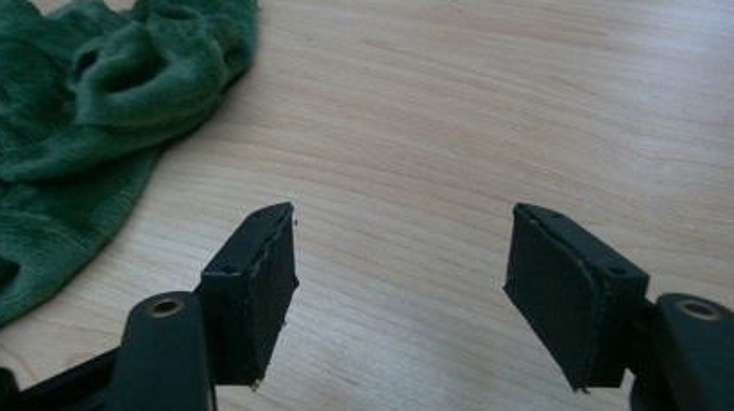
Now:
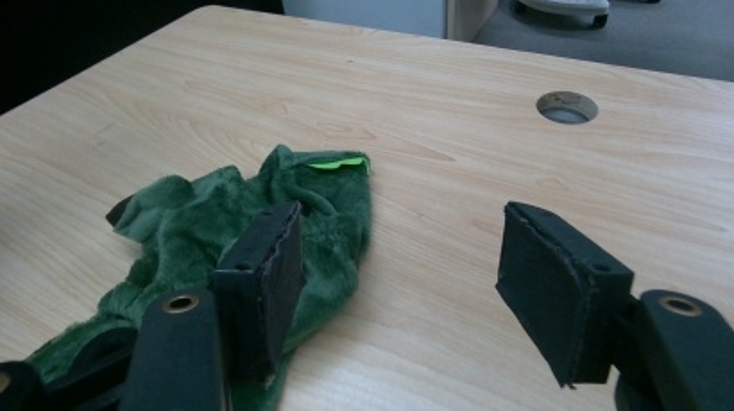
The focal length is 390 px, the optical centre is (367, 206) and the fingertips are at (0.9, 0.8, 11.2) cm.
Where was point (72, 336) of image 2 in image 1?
out of view
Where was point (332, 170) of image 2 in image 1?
out of view
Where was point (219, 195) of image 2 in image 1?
[72, 17]
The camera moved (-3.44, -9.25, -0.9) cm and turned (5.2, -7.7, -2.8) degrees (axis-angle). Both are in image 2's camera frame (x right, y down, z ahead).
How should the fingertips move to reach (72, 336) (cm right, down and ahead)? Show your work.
Same point in image 1: out of view, so can't triangulate
Depth ≈ 20.5 cm
Right of the camera ≈ -15.7 cm
Down from the camera ≈ 6.9 cm
Offset = (right, down, depth) - fingertips = (-15.7, 6.9, 20.5) - (0.9, 0.8, 11.2) = (-16.6, 6.1, 9.3) cm
Between the fingers? no
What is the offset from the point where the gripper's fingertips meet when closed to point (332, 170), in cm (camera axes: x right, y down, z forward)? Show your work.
Same point in image 1: out of view, so can't triangulate
Depth ≈ 28.0 cm
Right of the camera = (x - centre x) * depth / focal length = (332 - 367) * 28.0 / 390 = -2.5 cm
Down from the camera = (y - centre y) * depth / focal length = (170 - 206) * 28.0 / 390 = -2.6 cm
Offset = (right, down, depth) - fingertips = (-2.5, -2.6, 28.0) - (0.9, 0.8, 11.2) = (-3.4, -3.4, 16.8) cm
Between the fingers? no
